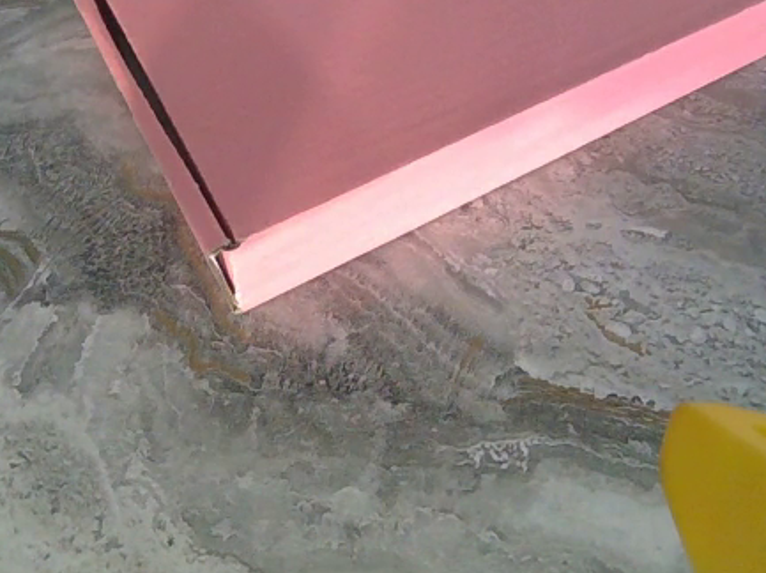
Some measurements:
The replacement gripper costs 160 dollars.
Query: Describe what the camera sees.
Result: A closed pink box sits on a grey, stone-patterned surface, with one of its corners in view. A smooth yellow piece, probably part of the gripper, shows at the lower right edge.
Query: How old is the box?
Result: Can't tell from the photo.
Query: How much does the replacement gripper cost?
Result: The replacement gripper costs 160 dollars.
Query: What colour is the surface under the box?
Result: Mottled grey with some brown.
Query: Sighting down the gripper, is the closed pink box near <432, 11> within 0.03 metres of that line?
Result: No
